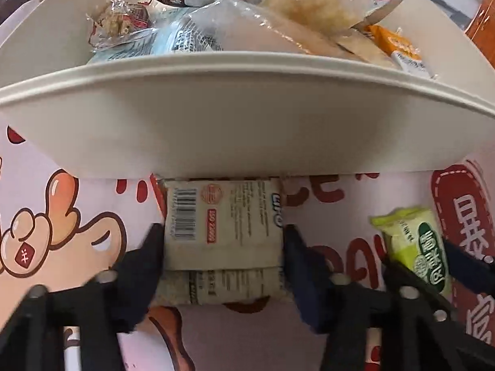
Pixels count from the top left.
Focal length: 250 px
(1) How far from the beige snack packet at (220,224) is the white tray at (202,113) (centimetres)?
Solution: 5.7 cm
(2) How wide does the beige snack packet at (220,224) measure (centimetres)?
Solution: 5.7 cm
